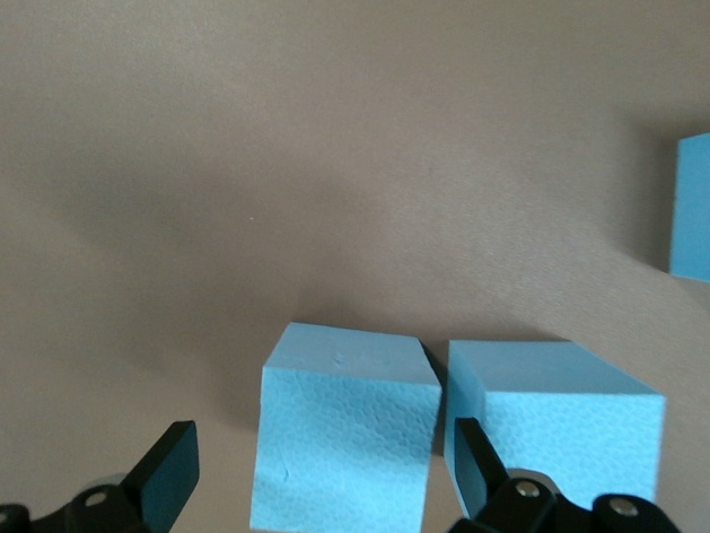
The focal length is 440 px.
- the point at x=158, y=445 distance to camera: 12.9 cm.
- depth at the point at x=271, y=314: 20.0 cm.
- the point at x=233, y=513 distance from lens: 21.1 cm.
